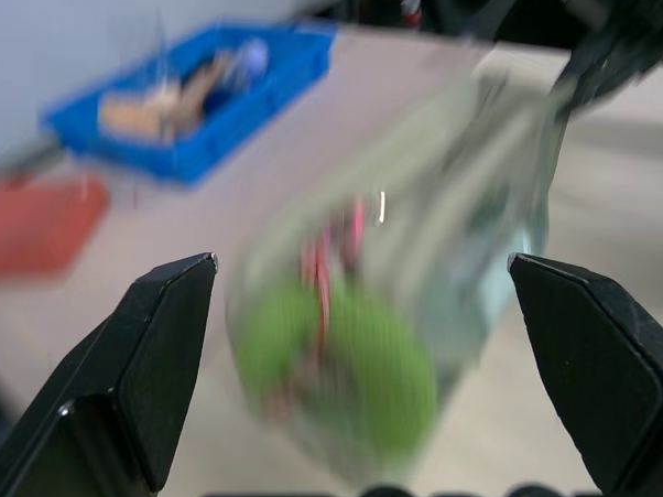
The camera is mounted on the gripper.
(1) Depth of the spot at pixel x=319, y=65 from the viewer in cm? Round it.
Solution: ~64 cm
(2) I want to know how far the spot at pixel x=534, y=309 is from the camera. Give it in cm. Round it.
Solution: ~10 cm
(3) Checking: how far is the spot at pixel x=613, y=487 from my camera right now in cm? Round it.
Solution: ~7 cm
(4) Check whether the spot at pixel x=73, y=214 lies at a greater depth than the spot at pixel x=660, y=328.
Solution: yes
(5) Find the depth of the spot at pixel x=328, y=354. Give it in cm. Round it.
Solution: ~14 cm
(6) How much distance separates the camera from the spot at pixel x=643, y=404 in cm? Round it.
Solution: ~6 cm
